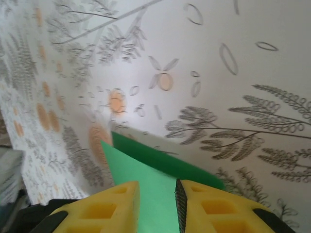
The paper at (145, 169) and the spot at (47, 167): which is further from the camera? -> spot at (47, 167)
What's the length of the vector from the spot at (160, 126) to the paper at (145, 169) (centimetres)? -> 4
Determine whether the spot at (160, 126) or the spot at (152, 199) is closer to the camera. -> spot at (160, 126)
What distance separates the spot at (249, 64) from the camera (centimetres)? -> 7
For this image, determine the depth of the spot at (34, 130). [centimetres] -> 32
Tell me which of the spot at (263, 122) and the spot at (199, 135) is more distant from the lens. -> spot at (199, 135)
